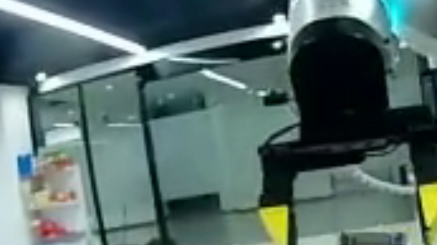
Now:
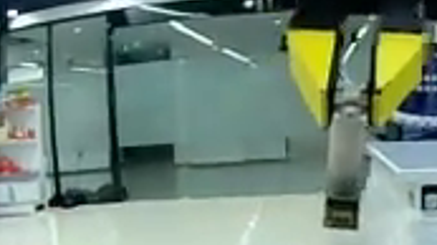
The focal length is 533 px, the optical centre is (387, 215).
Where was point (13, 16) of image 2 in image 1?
[42, 79]
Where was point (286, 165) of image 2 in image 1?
[334, 201]
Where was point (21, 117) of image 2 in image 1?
[61, 179]
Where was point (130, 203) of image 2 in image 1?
out of view
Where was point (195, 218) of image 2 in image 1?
out of view
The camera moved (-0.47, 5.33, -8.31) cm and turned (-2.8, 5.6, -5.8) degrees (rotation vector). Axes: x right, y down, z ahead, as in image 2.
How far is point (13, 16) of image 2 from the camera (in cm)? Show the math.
In image 1: (42, 79)
Lens distortion: too large to triangulate
Depth ~ 500.2 cm
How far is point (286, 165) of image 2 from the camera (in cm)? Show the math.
In image 1: (334, 201)
Lens distortion: small
With the camera's turn undone = (334, 201) rotated by (2.8, -5.6, 5.8) degrees = (284, 166)
Shift in x = 284 - 286 = -2 px, too small to triangulate
Depth ~ 553.1 cm
